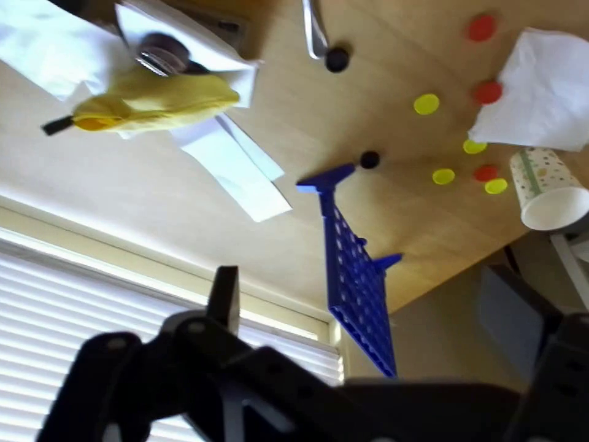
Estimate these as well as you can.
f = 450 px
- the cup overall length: 5 in.
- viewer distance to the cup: 24 in.
